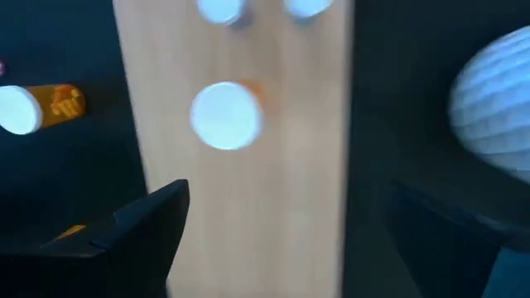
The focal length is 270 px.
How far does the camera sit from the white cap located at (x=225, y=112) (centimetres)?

18.2 cm.

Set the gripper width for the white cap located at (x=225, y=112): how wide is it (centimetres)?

4.8 cm.

